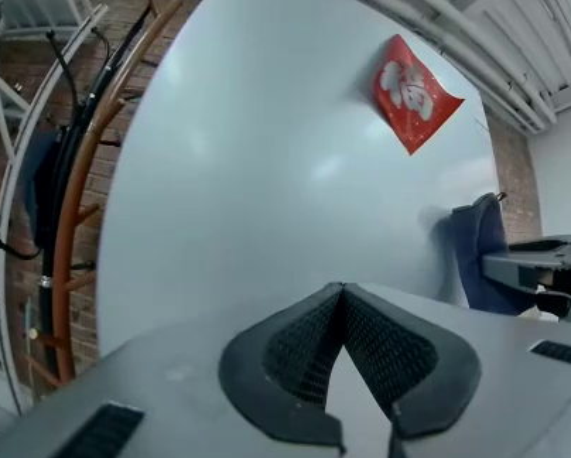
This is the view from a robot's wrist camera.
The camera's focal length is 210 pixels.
Input: What's the camera's distance to the spot at [320, 64]? (in inches) Roughly is fine. Digits only.
Output: 7
Input: What's nearer the camera in this picture, the spot at [344, 174] or the spot at [529, 133]?
Output: spot at [344, 174]
Input: I want to know how far the spot at [290, 109] is from the camera. (in inches) Roughly is fine. Digits only.
Output: 7
Input: how far between the spot at [290, 109] and the spot at [509, 291]
(in inches) Roughly is fine. Digits only.
Output: 11
Input: Could you estimate how far the spot at [320, 184] is from the camera? (in inches) Roughly is fine. Digits only.
Output: 7
Input: what depth is the spot at [171, 347] at
(in inches) Roughly is fine. Digits only.
Output: 6
Input: Please compute the straight-line distance between the spot at [529, 133] and the spot at [344, 174]. (in inches) Roughly is fine. Digits only.
Output: 127
